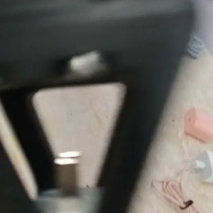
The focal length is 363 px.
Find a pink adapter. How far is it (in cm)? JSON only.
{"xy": [200, 124], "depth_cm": 52.6}
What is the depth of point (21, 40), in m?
0.065
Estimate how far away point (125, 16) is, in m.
0.063
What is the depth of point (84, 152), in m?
0.432
